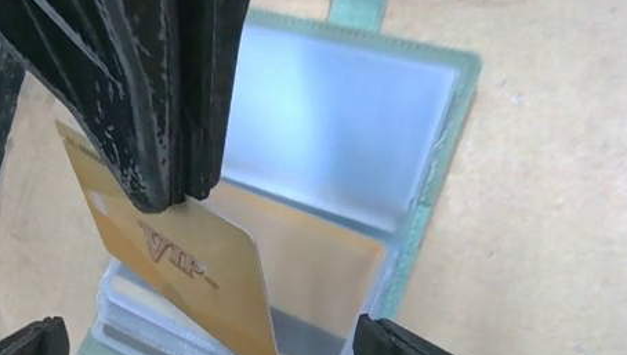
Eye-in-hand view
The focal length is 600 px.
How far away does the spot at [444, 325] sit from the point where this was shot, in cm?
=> It's about 21.2 centimetres away.
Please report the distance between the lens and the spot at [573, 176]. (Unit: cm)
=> About 22.2 centimetres from the camera.
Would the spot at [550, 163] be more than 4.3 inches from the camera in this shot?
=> Yes.
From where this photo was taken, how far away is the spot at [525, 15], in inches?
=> Depth: 9.6 inches.
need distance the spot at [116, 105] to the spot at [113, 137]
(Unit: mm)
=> ~10 millimetres
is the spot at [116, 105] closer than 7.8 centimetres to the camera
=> No.
